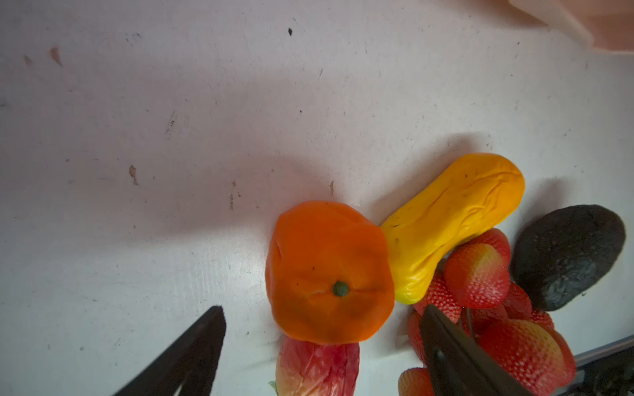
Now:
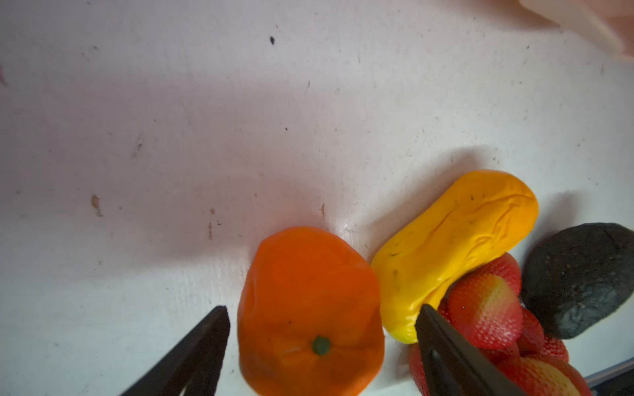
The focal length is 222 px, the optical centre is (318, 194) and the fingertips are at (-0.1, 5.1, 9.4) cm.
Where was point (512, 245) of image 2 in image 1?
[501, 217]
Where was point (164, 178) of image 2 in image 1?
[192, 152]
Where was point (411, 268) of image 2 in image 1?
[411, 236]
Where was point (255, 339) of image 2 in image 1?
[284, 285]
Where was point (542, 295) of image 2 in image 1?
[530, 270]
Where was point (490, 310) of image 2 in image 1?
[480, 272]
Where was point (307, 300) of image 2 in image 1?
[324, 249]
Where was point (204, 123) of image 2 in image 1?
[229, 103]
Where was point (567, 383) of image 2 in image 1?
[548, 337]
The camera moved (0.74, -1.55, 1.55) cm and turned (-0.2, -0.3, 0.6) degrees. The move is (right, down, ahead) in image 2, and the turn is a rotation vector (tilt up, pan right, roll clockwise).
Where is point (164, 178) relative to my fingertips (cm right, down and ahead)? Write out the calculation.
In image 1: (192, 152)
Lens distortion: small
With the camera's turn undone = (192, 152) rotated by (0.2, 0.3, -0.6) degrees = (193, 153)
Shift in x = 193 - 164 = 29 px
Pixels from centre = 193 - 318 = -125 px
Depth = (focal length × move right - pixels from centre × move ahead) / shift = (222 × 0.74 - (-125) × 1.55) / 29 = (164.28 - (-193.75)) / 29 = 358.03 / 29 = 12.3 cm
Right of the camera = (x - centre x) × depth / focal length = (164 - 318) × 12.3 / 222 = -8.5 cm
Down from the camera = (y - centre y) × depth / focal length = (178 - 194) × 12.3 / 222 = -0.9 cm
Offset = (right, down, depth) - fingertips = (-8.5, -0.9, 12.3) - (-0.1, 5.1, 9.4) = (-8.4, -6.0, 2.9) cm
Would the fingertips close on that exact spot? no
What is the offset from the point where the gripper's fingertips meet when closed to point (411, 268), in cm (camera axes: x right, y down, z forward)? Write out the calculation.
In image 1: (411, 236)
Lens distortion: small
With the camera's turn undone = (411, 236) rotated by (0.2, 0.3, -0.6) degrees = (413, 234)
Shift in y = 234 - 268 = -34 px
Pixels from centre = 234 - 194 = 40 px
Depth = (focal length × move down - pixels from centre × move ahead) / shift = (222 × (-1.55) - 40 × 1.55) / (-34) = (-344.1 - 62) / (-34) = -406.1 / (-34) = 11.9 cm
Right of the camera ≈ 5.0 cm
Down from the camera ≈ 3.7 cm
Offset = (right, down, depth) - fingertips = (5.0, 3.7, 11.9) - (-0.1, 5.1, 9.4) = (5.1, -1.4, 2.5) cm
Would the fingertips close on that exact spot? no
